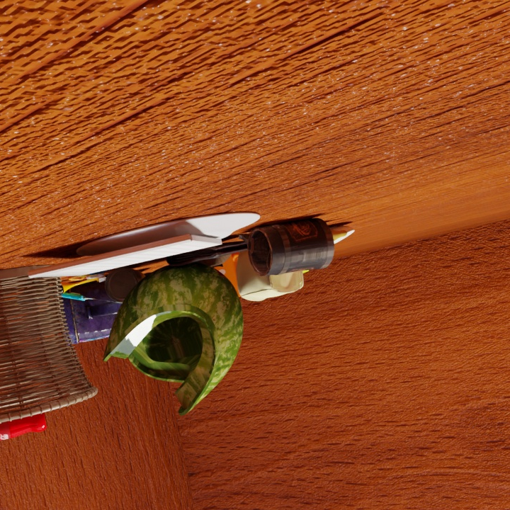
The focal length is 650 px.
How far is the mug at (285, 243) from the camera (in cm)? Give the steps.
Edges: (247, 252), (333, 240)
Physical span ~ 13.5 cm
Apparent span = sqrt((333 - 247)**2 + (252 - 240)**2) = 87 px
Depth = focal length * physical span / apparent span = 650 * 13.5 / 87 = 100.9 cm
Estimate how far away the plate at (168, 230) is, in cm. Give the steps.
Edges: (84, 244), (256, 221)
Physical span ~ 22.6 cm
Apparent span = sqrt((256 - 84)**2 + (244 - 221)**2) = 174 px
Depth = focal length * physical span / apparent span = 650 * 22.6 / 174 = 84.4 cm
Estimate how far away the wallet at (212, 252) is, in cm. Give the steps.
Edges: (169, 265), (248, 245)
Physical span ~ 13.3 cm
Apparent span = sqrt((248 - 169)**2 + (265 - 245)**2) = 81 px
Depth = focal length * physical span / apparent span = 650 * 13.3 / 81 = 106.7 cm
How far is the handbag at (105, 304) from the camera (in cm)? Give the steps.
Edges: (63, 298), (142, 277)
Physical span ~ 17.3 cm
Apparent span = sqrt((142 - 63)**2 + (298 - 277)**2) = 82 px
Depth = focal length * physical span / apparent span = 650 * 17.3 / 82 = 137.1 cm
